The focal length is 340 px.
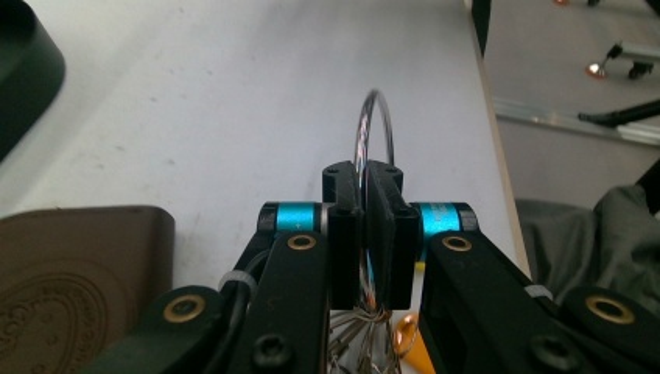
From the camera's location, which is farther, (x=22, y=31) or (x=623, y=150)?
(x=623, y=150)

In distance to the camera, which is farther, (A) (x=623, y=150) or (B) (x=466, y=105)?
(A) (x=623, y=150)

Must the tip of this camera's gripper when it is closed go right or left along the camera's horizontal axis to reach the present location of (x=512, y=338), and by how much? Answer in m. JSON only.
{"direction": "right", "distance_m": 0.017}

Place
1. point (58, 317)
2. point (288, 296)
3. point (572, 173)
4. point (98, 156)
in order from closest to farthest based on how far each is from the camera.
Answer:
point (288, 296) < point (58, 317) < point (98, 156) < point (572, 173)

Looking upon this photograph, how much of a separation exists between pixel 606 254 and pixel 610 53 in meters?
1.42

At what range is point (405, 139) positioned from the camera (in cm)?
21.2

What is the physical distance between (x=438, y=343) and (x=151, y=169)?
0.18 meters

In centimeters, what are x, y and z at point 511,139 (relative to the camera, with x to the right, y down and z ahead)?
(58.3, -15.3, 108.2)

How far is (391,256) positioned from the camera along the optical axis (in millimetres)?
82

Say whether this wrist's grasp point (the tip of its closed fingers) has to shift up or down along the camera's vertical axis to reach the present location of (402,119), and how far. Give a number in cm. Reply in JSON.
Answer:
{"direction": "up", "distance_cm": 5.2}

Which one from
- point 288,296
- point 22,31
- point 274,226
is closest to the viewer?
point 288,296

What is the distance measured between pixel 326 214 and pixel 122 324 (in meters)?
0.09

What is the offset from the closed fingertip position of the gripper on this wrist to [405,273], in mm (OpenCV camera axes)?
(9, 14, -30)

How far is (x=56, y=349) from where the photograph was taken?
0.11m

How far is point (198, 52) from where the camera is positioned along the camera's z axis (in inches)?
9.79

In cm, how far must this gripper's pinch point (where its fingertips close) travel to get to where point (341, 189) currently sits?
2.0

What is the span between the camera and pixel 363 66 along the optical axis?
250mm

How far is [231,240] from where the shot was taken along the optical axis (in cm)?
16.8

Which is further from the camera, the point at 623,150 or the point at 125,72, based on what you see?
the point at 623,150

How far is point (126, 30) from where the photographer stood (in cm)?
25.9

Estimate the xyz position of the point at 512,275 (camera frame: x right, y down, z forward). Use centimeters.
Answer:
(3.7, 1.8, 6.8)

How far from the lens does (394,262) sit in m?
0.08

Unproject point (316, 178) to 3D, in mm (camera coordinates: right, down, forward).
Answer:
(-8, -5, 192)

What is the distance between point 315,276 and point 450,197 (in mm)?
147

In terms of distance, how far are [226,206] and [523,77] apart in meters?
1.40

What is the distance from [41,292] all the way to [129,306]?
33 millimetres

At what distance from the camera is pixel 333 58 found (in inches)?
9.95
